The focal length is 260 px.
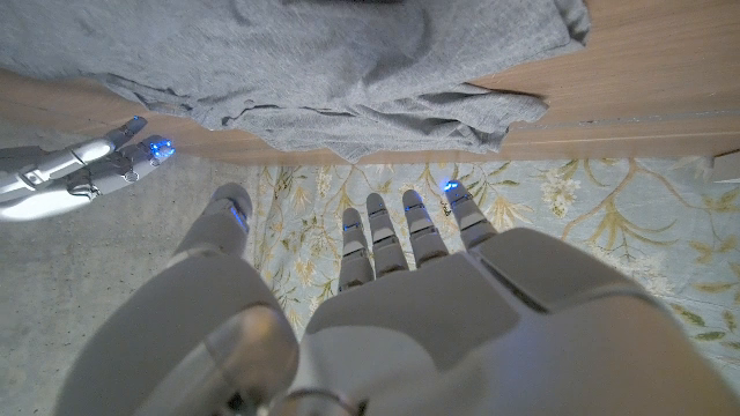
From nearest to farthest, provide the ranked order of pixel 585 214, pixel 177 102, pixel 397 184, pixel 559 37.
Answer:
1. pixel 559 37
2. pixel 177 102
3. pixel 585 214
4. pixel 397 184

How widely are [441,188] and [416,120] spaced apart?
1.271 ft

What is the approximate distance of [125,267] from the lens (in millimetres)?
761

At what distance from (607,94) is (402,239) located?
0.55 m

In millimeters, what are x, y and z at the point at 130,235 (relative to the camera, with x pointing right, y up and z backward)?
(-702, -58, -771)

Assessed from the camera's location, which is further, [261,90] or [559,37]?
[261,90]

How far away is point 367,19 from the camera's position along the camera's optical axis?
0.17 m

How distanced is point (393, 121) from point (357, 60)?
134 millimetres

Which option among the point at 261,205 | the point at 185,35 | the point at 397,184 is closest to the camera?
the point at 185,35

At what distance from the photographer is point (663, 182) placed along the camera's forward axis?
0.51m

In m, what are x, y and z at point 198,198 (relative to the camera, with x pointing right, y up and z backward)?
(-0.601, 0.054, -0.932)

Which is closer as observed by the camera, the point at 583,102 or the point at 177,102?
the point at 583,102

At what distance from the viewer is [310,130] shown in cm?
40.0

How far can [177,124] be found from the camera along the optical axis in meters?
0.50

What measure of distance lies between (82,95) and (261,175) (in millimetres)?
716

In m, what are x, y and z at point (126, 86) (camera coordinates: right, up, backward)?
(-0.279, 0.138, -0.302)

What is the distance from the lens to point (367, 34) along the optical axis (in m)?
0.18

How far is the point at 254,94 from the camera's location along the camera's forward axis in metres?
0.30

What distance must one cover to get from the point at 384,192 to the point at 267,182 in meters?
0.54

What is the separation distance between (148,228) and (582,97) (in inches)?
42.16

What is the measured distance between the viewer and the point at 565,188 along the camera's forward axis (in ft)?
1.91

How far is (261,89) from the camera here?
28.4cm

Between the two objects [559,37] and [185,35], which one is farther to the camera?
[185,35]
